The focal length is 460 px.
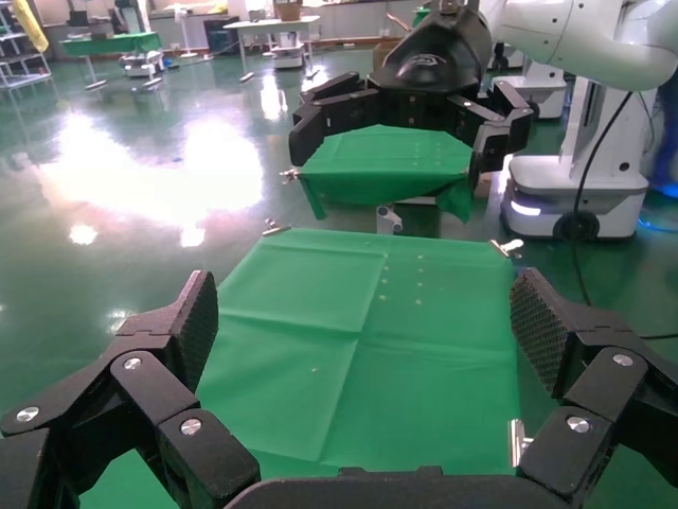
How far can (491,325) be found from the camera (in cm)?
80.7

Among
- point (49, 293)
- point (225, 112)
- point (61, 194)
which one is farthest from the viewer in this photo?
point (225, 112)

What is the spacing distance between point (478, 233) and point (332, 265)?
151.9 centimetres

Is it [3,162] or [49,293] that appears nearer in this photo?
[49,293]

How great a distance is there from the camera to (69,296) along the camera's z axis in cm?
205.7

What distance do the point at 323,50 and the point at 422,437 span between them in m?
6.78

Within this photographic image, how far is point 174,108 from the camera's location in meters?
4.56

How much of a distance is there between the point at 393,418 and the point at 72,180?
3216 mm

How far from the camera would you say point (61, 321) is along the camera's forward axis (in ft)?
6.26

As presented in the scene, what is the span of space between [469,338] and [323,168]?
32.22 inches

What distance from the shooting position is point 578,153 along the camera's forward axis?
1969mm

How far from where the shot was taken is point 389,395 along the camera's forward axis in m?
0.69

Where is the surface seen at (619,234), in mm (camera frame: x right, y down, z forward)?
(1273, -88, 2096)

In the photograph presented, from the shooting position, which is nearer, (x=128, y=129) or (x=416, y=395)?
(x=416, y=395)

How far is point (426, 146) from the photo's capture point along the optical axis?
1618 millimetres

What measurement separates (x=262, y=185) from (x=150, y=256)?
3.201 ft

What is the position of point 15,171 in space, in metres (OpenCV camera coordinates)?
(-2.333, -0.600, 3.275)

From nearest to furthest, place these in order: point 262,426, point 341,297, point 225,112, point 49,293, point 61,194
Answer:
1. point 262,426
2. point 341,297
3. point 49,293
4. point 61,194
5. point 225,112

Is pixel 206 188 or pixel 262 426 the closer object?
pixel 262 426

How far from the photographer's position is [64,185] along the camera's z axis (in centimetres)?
306.9

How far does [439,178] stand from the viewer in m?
1.42

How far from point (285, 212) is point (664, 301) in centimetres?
188.7

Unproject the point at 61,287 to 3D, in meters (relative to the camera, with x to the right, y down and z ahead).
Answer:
(-1.284, 0.155, 2.108)
